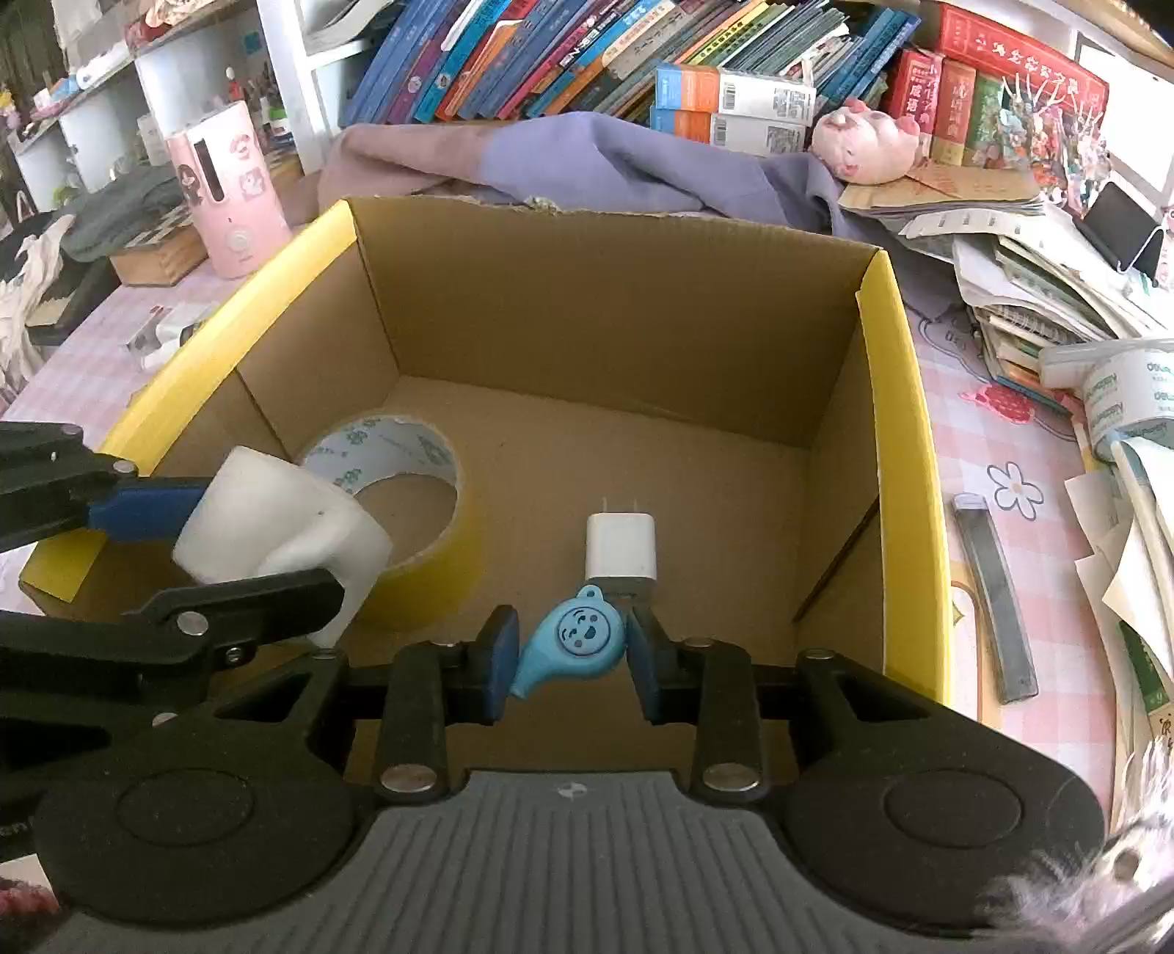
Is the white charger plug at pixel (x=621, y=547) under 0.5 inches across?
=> no
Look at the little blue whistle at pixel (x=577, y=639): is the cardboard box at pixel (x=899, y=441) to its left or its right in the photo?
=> right
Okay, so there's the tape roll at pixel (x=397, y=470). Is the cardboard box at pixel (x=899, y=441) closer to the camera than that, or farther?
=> closer
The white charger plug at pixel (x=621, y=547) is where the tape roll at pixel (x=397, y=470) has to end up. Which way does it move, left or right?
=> right
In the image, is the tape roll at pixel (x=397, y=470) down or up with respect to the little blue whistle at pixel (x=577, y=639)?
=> up
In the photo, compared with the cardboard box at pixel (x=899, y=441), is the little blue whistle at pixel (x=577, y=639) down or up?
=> down
